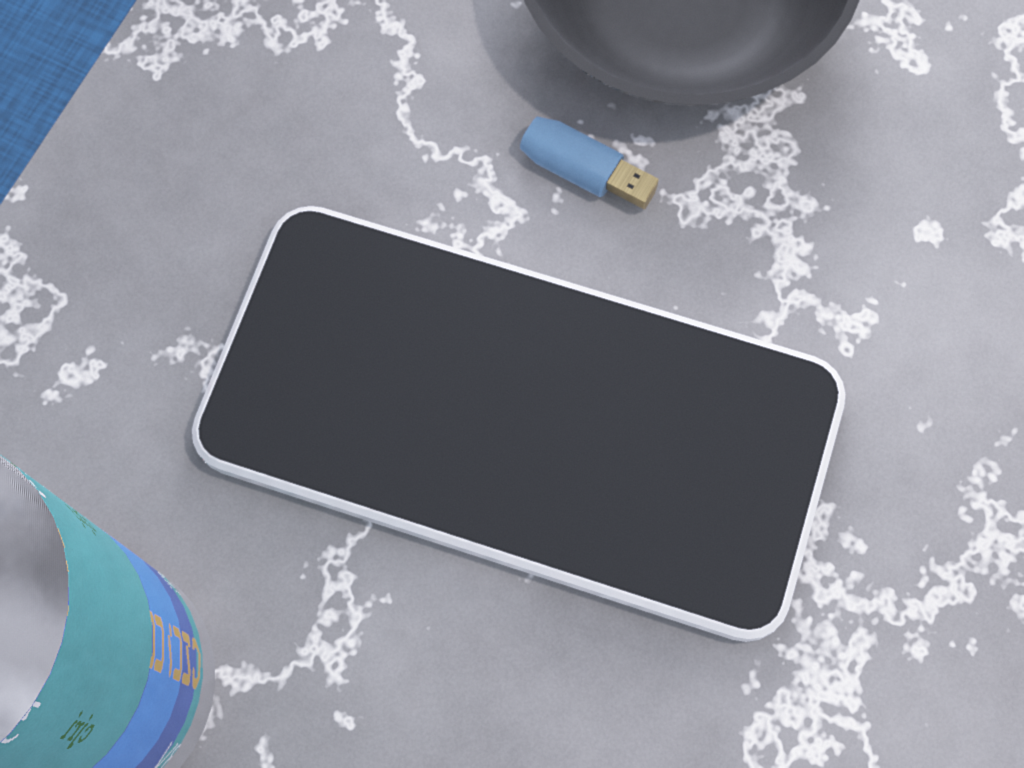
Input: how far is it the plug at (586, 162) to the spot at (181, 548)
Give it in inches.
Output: 5.8 inches or so.
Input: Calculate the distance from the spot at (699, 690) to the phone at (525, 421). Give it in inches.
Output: Approximately 3.2 inches.
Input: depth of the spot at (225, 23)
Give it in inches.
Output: Maybe 16.4 inches.
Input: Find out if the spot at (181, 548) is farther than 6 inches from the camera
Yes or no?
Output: yes
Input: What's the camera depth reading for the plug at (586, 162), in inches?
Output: Roughly 15.4 inches from the viewpoint.
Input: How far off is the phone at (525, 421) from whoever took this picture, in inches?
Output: Depth: 14.6 inches.
